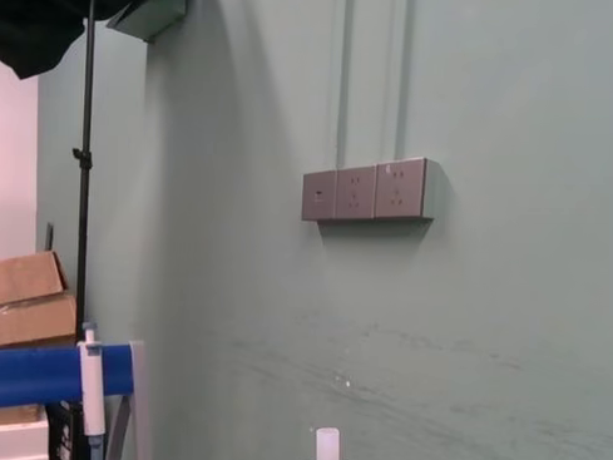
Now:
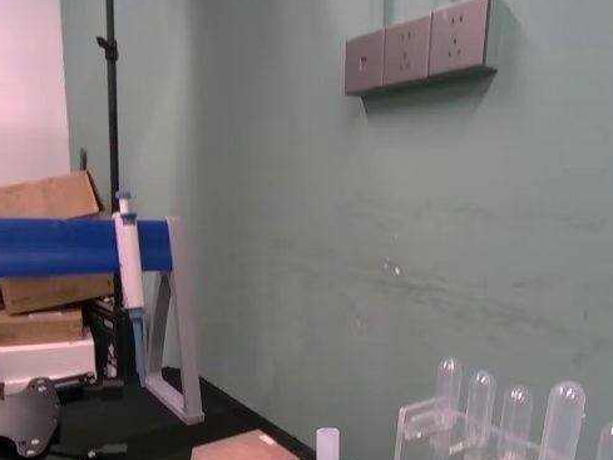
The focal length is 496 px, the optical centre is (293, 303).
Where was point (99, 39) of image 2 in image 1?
[75, 150]
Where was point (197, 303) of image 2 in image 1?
[156, 391]
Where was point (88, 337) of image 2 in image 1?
[42, 418]
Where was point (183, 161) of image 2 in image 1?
[149, 252]
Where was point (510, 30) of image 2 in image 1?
[444, 188]
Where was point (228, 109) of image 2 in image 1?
[195, 212]
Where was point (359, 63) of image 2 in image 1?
[314, 195]
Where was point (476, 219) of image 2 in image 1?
[418, 347]
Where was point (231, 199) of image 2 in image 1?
[194, 296]
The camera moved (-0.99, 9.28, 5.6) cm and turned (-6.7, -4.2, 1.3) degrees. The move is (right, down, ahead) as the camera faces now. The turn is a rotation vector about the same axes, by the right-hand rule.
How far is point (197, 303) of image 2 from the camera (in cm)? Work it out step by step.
In image 1: (156, 391)
Lens distortion: small
With the camera's turn undone = (156, 391) rotated by (6.7, 4.2, -1.3) degrees = (197, 334)
Parallax in y = 334 - 303 = 31 px
Pixels from centre = 334 - 303 = 31 px
Depth = (focal length * move down - pixels from centre * move ahead) / parallax = (496 * 9.28 - 31 * 5.6) / 31 = (4602.88 - 173.6) / 31 = 4429.28 / 31 = 142.9 cm
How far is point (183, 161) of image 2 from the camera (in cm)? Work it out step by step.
In image 1: (149, 252)
Lens distortion: small
With the camera's turn undone = (149, 252) rotated by (6.7, 4.2, -1.3) degrees = (184, 197)
Parallax in y = 197 - 161 = 36 px
Pixels from centre = 197 - 303 = -106 px
Depth = (focal length * move down - pixels from centre * move ahead) / parallax = (496 * 9.28 - (-106) * 5.6) / 36 = (4602.88 - (-593.6)) / 36 = 5196.48 / 36 = 144.3 cm
